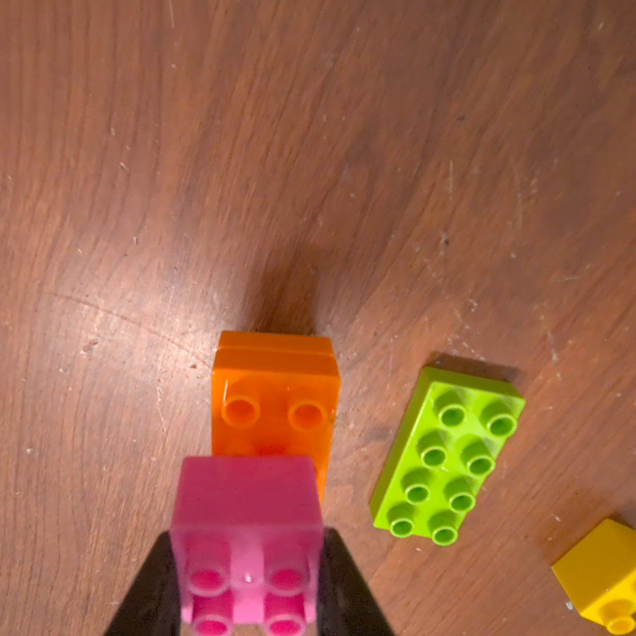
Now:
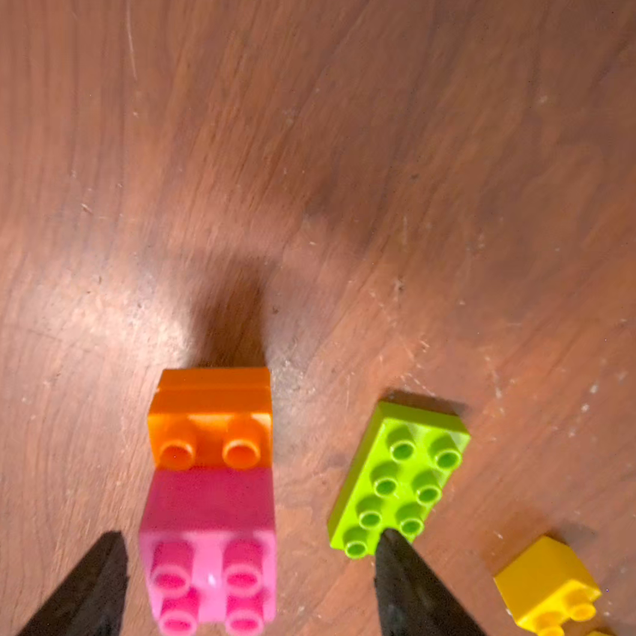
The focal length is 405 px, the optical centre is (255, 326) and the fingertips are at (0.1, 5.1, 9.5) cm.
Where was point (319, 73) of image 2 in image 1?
[359, 11]
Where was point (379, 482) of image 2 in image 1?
[427, 452]
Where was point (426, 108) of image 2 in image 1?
[474, 42]
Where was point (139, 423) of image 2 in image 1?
[176, 393]
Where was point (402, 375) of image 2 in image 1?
[449, 338]
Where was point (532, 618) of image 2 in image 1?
[598, 609]
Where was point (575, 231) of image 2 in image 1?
out of view
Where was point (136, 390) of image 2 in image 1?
[172, 358]
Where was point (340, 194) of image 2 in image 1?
[382, 141]
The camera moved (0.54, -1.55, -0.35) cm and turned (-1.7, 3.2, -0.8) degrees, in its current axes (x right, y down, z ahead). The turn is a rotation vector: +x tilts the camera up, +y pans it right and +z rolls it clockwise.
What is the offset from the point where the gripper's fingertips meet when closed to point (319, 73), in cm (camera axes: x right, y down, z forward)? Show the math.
In image 1: (359, 11)
Lens distortion: small
Corrected for the turn = (359, 11) rotated by (1.7, -3.2, 0.8) degrees = (342, -3)
Disparity in y = -3 - 73 = -76 px
Pixels from centre = -3 - 326 = -329 px
Depth = (focal length * move down - pixels from centre * move ahead) / disparity = (405 * (-1.55) - (-329) * (-0.35)) / (-76) = (-627.75 - 115.15) / (-76) = -742.9 / (-76) = 9.8 cm
Right of the camera ≈ 1.6 cm
Down from the camera ≈ -5.7 cm
From the fingertips = (right, down, depth) - fingertips = (1.6, -5.7, 9.8) - (0.1, 5.1, 9.5) = (1.5, -10.8, 0.3) cm
Between the fingers? no
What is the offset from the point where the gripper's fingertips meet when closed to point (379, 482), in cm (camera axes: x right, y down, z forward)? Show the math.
In image 1: (427, 452)
Lens distortion: small
Corrected for the turn = (427, 452) rotated by (1.7, -3.2, 0.8) degrees = (398, 439)
Disparity in y = 439 - 482 = -43 px
Pixels from centre = 439 - 326 = 113 px
Depth = (focal length * move down - pixels from centre * move ahead) / disparity = (405 * (-1.55) - 113 * (-0.35)) / (-43) = (-627.75 - (-39.55)) / (-43) = -588.2 / (-43) = 13.7 cm
Right of the camera ≈ 4.2 cm
Down from the camera ≈ 5.0 cm
From the fingertips = (right, down, depth) - fingertips = (4.2, 5.0, 13.7) - (0.1, 5.1, 9.5) = (4.1, -0.1, 4.2) cm
Between the fingers? no
